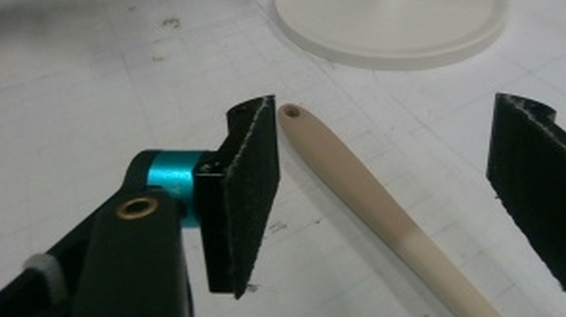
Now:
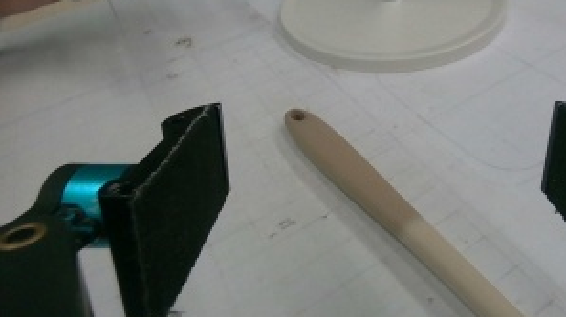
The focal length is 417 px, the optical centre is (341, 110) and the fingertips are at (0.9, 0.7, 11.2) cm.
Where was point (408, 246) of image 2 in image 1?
[404, 258]
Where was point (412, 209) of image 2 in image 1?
[408, 218]
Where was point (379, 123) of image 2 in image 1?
[376, 124]
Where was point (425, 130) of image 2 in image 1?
[423, 134]
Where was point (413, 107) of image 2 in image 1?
[411, 109]
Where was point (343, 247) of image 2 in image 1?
[336, 255]
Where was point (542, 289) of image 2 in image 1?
[539, 309]
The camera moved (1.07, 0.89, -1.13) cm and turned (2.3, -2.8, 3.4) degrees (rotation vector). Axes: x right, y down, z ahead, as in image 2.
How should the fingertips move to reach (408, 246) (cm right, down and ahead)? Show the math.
In image 1: (404, 258)
Lens distortion: small
Corrected for the turn = (404, 258) rotated by (-2.3, 2.8, -3.4) degrees = (436, 274)
Disparity in x = 436 - 408 = 28 px
Pixels from centre = 436 - 341 = 95 px
Depth = (focal length * move right - pixels from centre * move ahead) / disparity = (417 * 1.07 - 95 * (-1.13)) / 28 = (446.19 - (-107.35)) / 28 = 553.54 / 28 = 19.8 cm
Right of the camera = (x - centre x) * depth / focal length = (408 - 341) * 19.8 / 417 = 3.2 cm
Down from the camera = (y - centre y) * depth / focal length = (246 - 110) * 19.8 / 417 = 6.5 cm
From the fingertips = (right, down, depth) - fingertips = (3.2, 6.5, 19.8) - (0.9, 0.7, 11.2) = (2.3, 5.8, 8.6) cm
Between the fingers? no
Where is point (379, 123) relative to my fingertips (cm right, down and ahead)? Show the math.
In image 1: (376, 124)
Lens distortion: small
Corrected for the turn = (376, 124) rotated by (-2.3, 2.8, -3.4) degrees = (398, 138)
Disparity in x = 398 - 379 = 19 px
Pixels from centre = 398 - 341 = 57 px
Depth = (focal length * move right - pixels from centre * move ahead) / disparity = (417 * 1.07 - 57 * (-1.13)) / 19 = (446.19 - (-64.41)) / 19 = 510.6 / 19 = 26.9 cm
Right of the camera = (x - centre x) * depth / focal length = (379 - 341) * 26.9 / 417 = 2.5 cm
Down from the camera = (y - centre y) * depth / focal length = (123 - 110) * 26.9 / 417 = 0.8 cm
From the fingertips = (right, down, depth) - fingertips = (2.5, 0.8, 26.9) - (0.9, 0.7, 11.2) = (1.6, 0.1, 15.7) cm
Between the fingers? no
